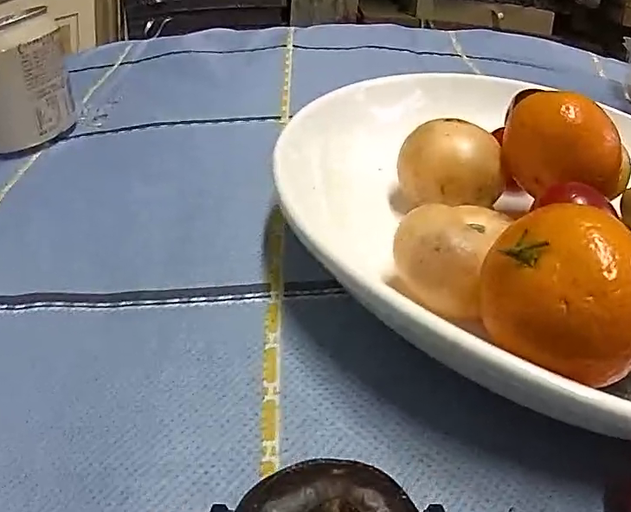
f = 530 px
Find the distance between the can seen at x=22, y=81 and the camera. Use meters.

It's about 0.283 m away.

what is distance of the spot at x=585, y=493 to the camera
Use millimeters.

Its depth is about 126 mm.

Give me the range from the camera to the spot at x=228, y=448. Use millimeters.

I'd estimate 139 mm.

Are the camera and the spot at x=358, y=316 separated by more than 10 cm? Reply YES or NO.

YES.

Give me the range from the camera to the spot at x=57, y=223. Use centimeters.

Approximately 23.6 cm.

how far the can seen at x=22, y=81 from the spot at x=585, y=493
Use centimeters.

roughly 35.1 cm

